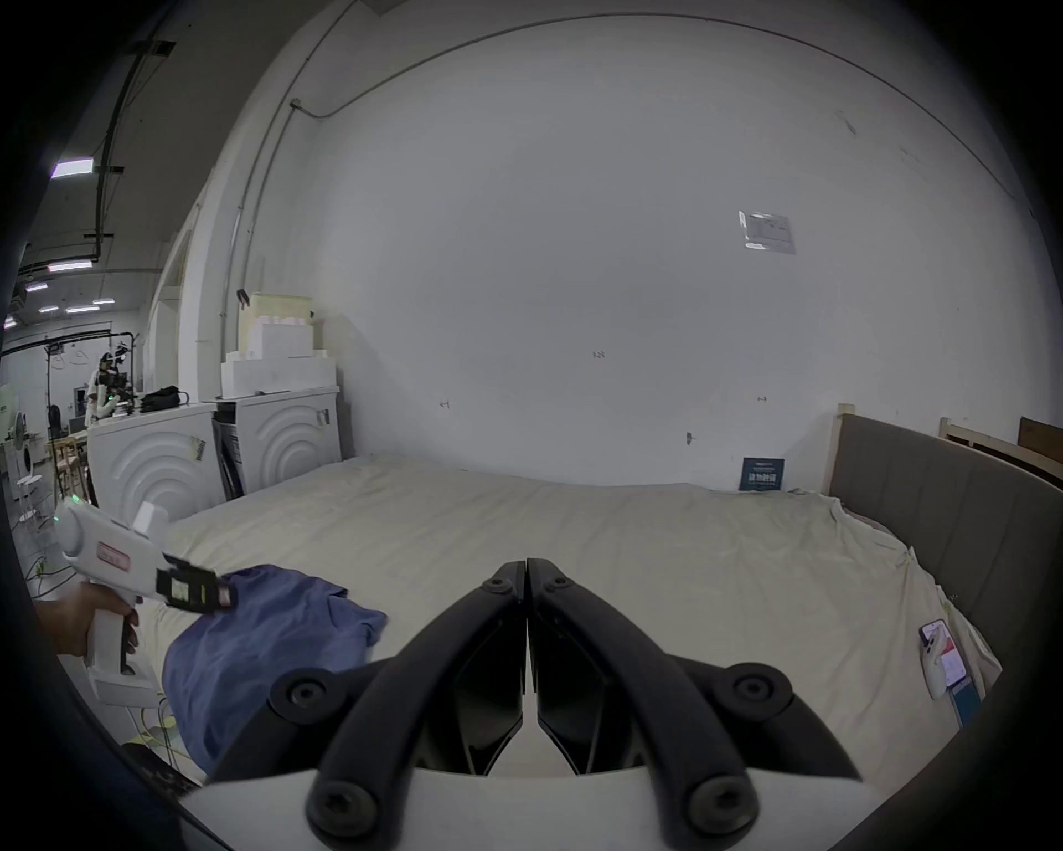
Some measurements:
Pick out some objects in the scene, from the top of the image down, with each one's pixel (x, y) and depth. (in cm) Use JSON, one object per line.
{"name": "white foam box", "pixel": [269, 336], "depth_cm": 100.3}
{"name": "white washing machine", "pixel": [268, 440], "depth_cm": 100.4}
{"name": "dark blue book", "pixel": [757, 474], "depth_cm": 96.5}

